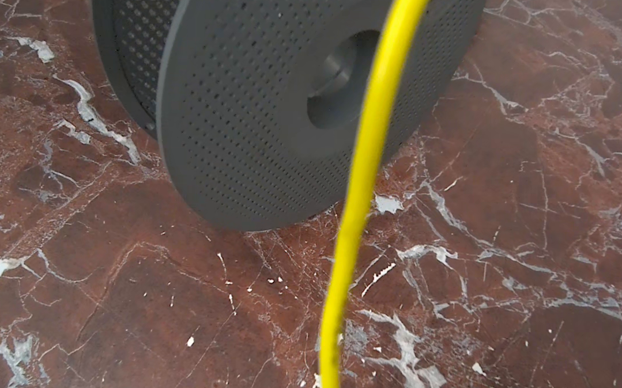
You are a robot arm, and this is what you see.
Which is further off, the surface at (241,19) or the surface at (218,228)?
[A] the surface at (218,228)
[B] the surface at (241,19)
[A] the surface at (218,228)
Tell me the distance from the viewpoint to the surface at (305,213).
[A] 497mm
[B] 1068mm
[C] 2292mm
[D] 232mm
[D] 232mm
Not the pixel distance, the real one: how far is the surface at (141,189) from the surface at (218,228)?
[A] 68mm
[B] 48mm
[C] 133mm
[D] 95mm
[A] 68mm
What depth would a depth sensor at the camera report for the surface at (606,288)?
[A] 63mm
[B] 247mm
[C] 125mm
[B] 247mm
Say the depth of the surface at (109,326).
[A] 131mm
[B] 246mm
[B] 246mm
In this image, which is closer: the surface at (354,335) or the surface at (141,189)?
[A] the surface at (141,189)
[B] the surface at (354,335)
[B] the surface at (354,335)
Can you estimate how far the surface at (241,19) is from the surface at (354,335)?
[A] 84mm
[B] 177mm
[B] 177mm
